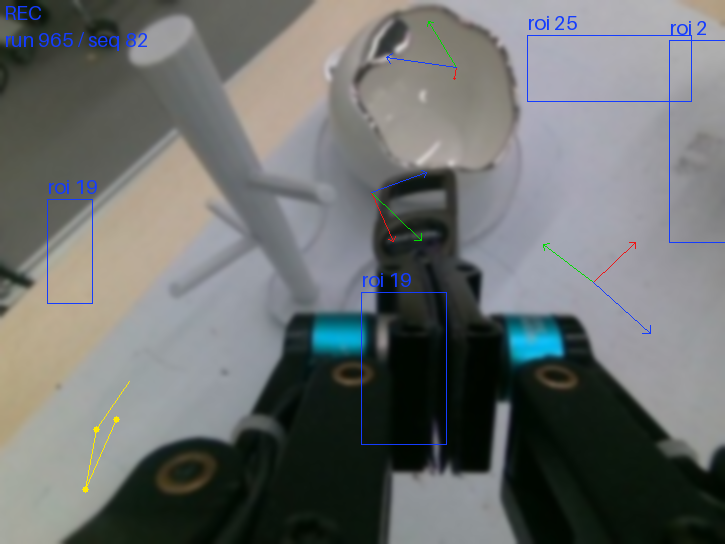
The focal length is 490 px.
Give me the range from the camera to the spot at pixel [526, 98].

~42.9 cm

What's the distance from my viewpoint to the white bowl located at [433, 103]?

~38.6 cm

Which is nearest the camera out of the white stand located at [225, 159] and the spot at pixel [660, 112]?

the white stand located at [225, 159]

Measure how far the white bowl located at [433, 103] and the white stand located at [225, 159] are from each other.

~23.9 cm

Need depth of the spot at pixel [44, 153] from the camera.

~122.6 cm

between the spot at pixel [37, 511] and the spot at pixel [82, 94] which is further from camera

the spot at pixel [82, 94]

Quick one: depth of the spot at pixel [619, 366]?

~35.2 cm

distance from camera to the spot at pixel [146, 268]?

~40.7 cm

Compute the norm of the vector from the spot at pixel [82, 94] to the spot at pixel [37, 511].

~123.3 cm

